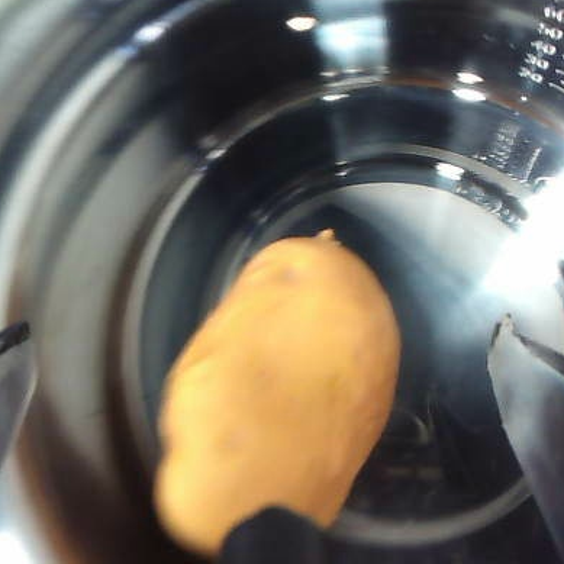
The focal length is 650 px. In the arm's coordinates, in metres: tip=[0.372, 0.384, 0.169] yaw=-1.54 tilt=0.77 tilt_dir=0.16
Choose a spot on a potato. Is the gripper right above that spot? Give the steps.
Potato: pixel (277, 390)
Going straight down, the gripper lands at: (282, 371)
Offset right in the picture ~ -0.001 m
Offset up in the picture ~ -0.005 m
Picture right, in the arm's axes = (cos(yaw), sin(yaw)) = (cos(-1.54), sin(-1.54)) = (0.031, -1.000)
Picture up, in the arm's axes = (-sin(yaw), cos(yaw)) = (1.000, 0.031)
Move = offset right * picture right + offset up * picture up = -0.001 * (0.031, -1.000) + (-0.005) * (1.000, 0.031) = (-0.005, 0.001) m
New position = tip + move = (0.372, 0.384) + (-0.005, 0.001) = (0.367, 0.385) m
Length of the move = sqrt((-0.005)**2 + 0.001**2) = 0.005 m
Lined up (within 0.02 m)? 0.005 < 0.02, so yes
